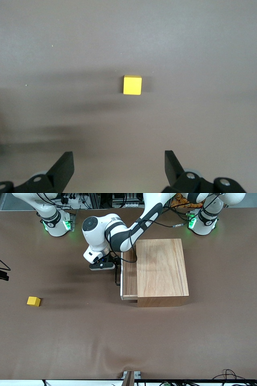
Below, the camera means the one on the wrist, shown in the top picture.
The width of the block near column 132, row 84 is 51 millimeters.
